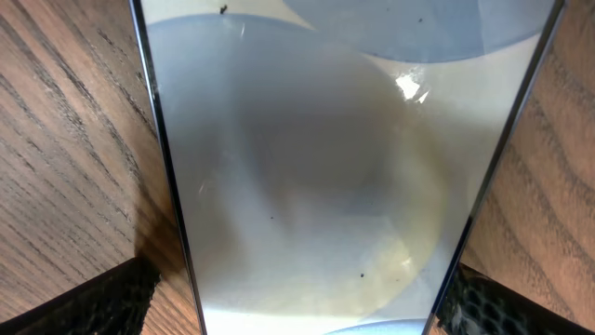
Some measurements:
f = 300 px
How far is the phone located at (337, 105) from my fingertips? About 56 millimetres straight-line.
